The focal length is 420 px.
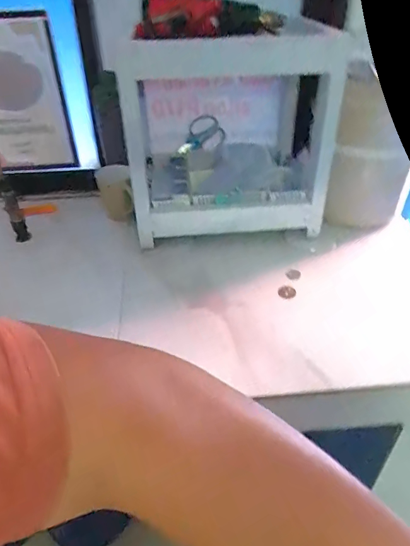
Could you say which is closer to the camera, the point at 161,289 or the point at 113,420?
the point at 113,420

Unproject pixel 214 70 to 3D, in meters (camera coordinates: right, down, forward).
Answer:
(0.016, -0.335, 0.689)

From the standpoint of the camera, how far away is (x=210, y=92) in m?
0.954

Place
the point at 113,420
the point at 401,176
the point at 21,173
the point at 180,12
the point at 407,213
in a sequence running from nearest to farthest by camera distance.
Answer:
the point at 113,420 → the point at 180,12 → the point at 401,176 → the point at 21,173 → the point at 407,213

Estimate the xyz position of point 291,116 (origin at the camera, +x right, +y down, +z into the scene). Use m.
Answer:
(0.204, -0.369, 0.982)

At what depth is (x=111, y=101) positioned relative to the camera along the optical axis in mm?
966

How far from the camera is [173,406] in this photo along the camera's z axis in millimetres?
230

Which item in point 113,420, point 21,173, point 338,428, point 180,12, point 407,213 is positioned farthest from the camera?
point 407,213

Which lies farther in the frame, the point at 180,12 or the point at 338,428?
the point at 180,12

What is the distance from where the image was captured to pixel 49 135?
35.16 inches

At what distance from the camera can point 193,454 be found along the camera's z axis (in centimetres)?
22.8

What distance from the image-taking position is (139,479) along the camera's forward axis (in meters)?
0.220

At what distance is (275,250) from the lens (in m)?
0.825

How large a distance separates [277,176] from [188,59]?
0.942 ft

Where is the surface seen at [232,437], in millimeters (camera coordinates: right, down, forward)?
(15, 92, 231)

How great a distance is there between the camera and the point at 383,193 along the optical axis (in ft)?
2.639

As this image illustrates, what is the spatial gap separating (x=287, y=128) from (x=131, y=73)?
1.711 ft

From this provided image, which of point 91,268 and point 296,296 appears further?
point 91,268

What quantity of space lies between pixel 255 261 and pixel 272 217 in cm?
9.5

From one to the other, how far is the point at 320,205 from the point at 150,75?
38.4 centimetres

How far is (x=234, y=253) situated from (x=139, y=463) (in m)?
0.620

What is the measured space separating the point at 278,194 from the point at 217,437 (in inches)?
24.43

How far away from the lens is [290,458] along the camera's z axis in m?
0.232
